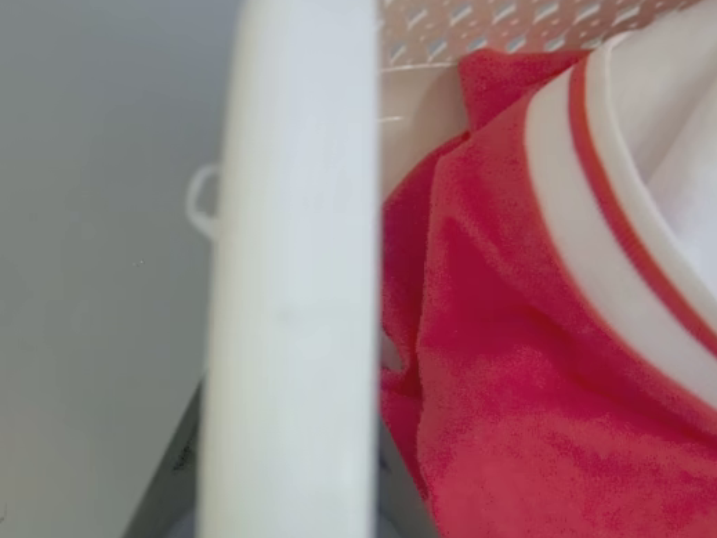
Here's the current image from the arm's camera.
How much more remote from the camera is the spot at pixel (170, 60) than the spot at pixel (452, 332)? Reply in plain English.
How much farther the spot at pixel (170, 60) is than the spot at pixel (452, 332) from the camera: 20.5 centimetres.
What's the distance from my viewpoint to the spot at pixel (142, 118)? Reply in plain English.
The camera is separated from the spot at pixel (142, 118) by 33.4 centimetres.
Checking: how far is the spot at pixel (170, 375) from my camera right now? Reply in plain English.
The distance between the camera and the spot at pixel (170, 375) comes out to 32.5 centimetres.
Could you work out the distance between the spot at pixel (131, 69) and the spot at pixel (142, 118)? Reply in plain English.
The estimated distance from the spot at pixel (142, 118) to the spot at pixel (131, 69) is 2.5 centimetres.
Estimate the camera's range to the spot at pixel (131, 69). Reply in plain English.
Looking through the camera, the spot at pixel (131, 69) is about 33.4 centimetres away.
Report the depth value at the spot at pixel (184, 253). Reply in plain English.
The camera sees the spot at pixel (184, 253) at a depth of 33.6 centimetres.
